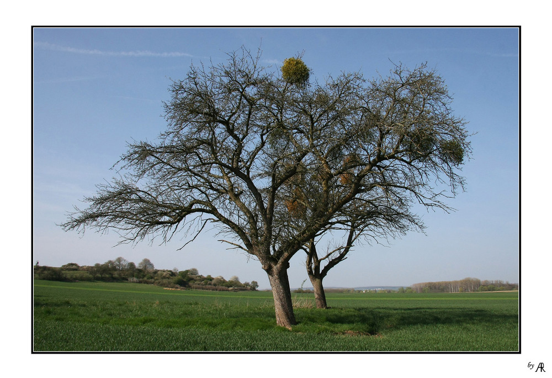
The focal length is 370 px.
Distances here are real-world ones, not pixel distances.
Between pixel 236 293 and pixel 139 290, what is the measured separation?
11.7 m

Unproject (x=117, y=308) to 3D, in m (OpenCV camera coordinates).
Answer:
(-7.95, 5.99, 18.72)

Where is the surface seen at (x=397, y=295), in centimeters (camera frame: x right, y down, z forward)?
(1940, 1702, 5956)

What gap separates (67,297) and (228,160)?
674 inches

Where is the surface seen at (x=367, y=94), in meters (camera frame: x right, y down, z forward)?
(3.12, -3.21, 12.77)

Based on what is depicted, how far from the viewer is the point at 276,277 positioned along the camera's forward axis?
13492mm

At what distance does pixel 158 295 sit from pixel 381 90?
2867cm

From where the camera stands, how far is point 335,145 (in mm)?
12914

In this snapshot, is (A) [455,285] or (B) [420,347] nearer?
(B) [420,347]

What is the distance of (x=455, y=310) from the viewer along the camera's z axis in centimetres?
2570

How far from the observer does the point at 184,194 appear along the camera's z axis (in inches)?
540

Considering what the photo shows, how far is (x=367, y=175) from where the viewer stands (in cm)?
1364

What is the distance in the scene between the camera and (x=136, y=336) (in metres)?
10.1

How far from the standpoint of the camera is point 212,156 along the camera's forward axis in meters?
13.8

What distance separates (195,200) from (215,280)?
32.2 m

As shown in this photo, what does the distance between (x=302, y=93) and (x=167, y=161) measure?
5.33m

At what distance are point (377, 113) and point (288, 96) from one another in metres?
3.05

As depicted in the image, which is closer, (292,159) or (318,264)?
(292,159)

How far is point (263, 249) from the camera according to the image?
13484mm

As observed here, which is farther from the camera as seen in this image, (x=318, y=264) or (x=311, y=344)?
(x=318, y=264)

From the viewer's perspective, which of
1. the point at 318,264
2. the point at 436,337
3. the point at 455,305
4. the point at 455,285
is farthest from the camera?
the point at 455,285

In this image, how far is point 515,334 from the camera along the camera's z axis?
12.9m

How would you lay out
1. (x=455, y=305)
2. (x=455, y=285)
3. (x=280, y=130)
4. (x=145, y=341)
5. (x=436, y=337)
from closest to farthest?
(x=145, y=341) < (x=436, y=337) < (x=280, y=130) < (x=455, y=305) < (x=455, y=285)
